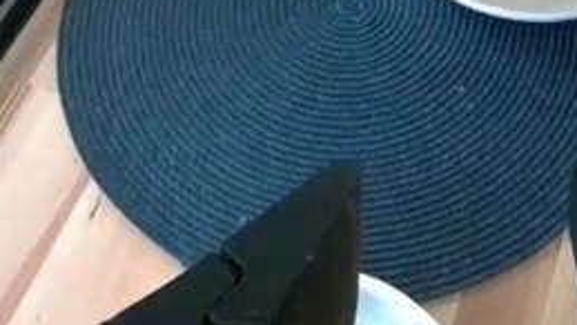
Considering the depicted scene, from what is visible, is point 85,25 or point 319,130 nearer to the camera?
point 319,130

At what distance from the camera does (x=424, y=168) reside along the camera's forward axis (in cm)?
41.7

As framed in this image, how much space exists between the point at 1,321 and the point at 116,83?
0.147 m

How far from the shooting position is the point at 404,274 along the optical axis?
15.62 inches

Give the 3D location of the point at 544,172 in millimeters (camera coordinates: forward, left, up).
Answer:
(405, -148, -7)

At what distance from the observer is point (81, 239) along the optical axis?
17.11 inches

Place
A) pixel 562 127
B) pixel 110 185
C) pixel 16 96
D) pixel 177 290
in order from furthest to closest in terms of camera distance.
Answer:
pixel 16 96 → pixel 110 185 → pixel 562 127 → pixel 177 290

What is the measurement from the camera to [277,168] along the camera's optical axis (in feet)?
1.417

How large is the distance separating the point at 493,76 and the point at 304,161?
127 mm

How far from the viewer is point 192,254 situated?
41.9 centimetres

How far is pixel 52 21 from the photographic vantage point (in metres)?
0.497

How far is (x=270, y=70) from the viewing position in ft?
1.501

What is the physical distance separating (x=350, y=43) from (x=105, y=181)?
0.167 metres

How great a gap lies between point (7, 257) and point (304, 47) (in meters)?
0.205

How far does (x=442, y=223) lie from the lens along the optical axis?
0.403 metres

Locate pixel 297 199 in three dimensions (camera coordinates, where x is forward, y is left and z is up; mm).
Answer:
(92, -1, -4)

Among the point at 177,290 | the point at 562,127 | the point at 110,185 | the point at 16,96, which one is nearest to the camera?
the point at 177,290

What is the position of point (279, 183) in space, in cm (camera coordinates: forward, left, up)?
(42.8, 0.3, -1.1)

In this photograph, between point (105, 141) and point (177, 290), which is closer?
point (177, 290)

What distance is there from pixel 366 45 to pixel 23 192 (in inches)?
8.60

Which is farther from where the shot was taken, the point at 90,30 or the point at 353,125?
the point at 90,30

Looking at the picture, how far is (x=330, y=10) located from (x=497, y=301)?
8.33 inches

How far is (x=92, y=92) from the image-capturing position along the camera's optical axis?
0.470m
